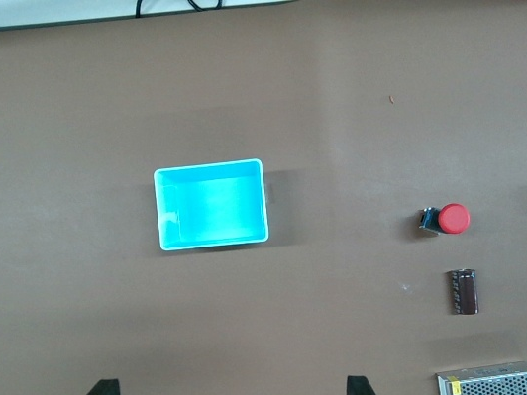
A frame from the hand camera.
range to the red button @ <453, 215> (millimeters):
478
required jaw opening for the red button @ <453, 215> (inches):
1.5
